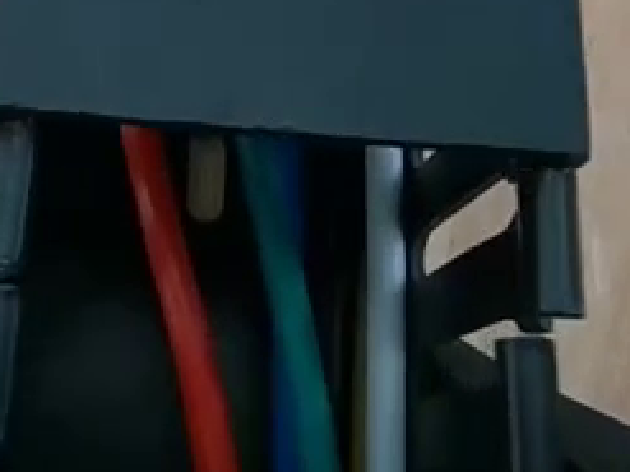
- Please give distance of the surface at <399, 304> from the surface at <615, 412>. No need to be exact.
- approx 5 cm
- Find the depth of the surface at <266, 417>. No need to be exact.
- It's 9 cm away.
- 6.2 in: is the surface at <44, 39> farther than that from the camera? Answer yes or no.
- No
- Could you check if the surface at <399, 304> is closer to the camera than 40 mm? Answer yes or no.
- No
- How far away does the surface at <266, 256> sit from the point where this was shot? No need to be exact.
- The surface at <266, 256> sits about 9 cm away.
